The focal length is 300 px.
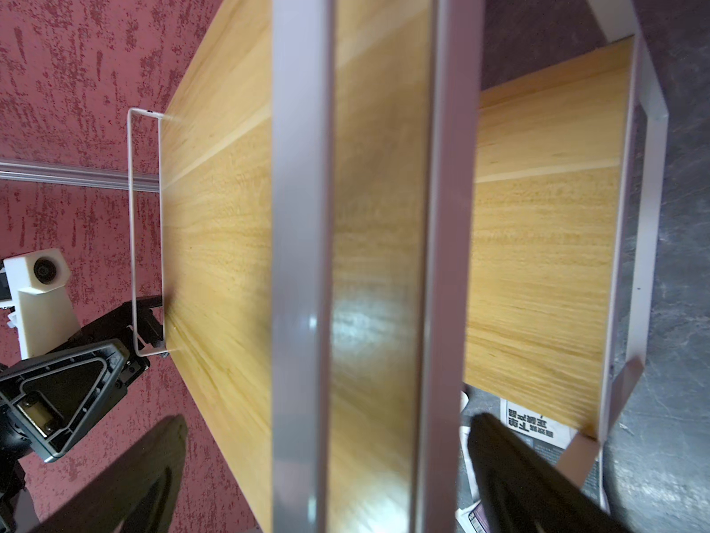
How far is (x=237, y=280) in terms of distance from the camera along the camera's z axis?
0.390 feet

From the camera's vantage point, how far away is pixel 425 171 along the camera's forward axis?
57 mm

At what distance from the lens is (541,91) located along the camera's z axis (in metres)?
0.195

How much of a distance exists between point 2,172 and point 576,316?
985 millimetres

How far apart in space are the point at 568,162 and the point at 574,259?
5.2 centimetres

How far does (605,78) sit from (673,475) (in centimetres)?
31.1

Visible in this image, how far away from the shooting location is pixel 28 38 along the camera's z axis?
359mm

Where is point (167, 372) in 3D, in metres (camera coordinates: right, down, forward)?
(-0.476, 0.250, 0.714)

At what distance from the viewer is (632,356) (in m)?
0.300

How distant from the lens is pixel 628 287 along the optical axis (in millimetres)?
300

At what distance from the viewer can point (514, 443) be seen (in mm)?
83

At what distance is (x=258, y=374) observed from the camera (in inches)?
4.19

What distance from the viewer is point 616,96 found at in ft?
0.564

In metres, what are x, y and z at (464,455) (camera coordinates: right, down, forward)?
(0.115, 0.188, 0.340)

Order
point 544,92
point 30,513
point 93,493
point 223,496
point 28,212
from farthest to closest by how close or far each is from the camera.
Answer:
point 223,496 → point 28,212 → point 30,513 → point 544,92 → point 93,493

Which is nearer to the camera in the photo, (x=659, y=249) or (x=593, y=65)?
(x=593, y=65)

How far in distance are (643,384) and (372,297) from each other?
0.350m

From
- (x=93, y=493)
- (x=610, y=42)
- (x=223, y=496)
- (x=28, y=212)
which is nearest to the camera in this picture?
(x=93, y=493)

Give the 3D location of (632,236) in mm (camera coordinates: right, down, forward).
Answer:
(244, -25, 296)

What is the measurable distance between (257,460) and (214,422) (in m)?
0.056

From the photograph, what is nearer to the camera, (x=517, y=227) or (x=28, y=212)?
(x=517, y=227)

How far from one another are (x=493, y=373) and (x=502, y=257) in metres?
0.076

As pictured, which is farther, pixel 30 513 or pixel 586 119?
pixel 30 513
